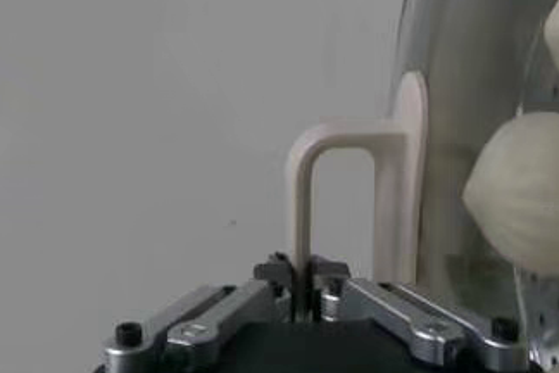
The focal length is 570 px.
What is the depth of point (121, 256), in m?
0.512
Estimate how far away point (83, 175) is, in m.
0.505
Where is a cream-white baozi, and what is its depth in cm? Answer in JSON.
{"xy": [537, 192], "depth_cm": 24.7}
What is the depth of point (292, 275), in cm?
22.7
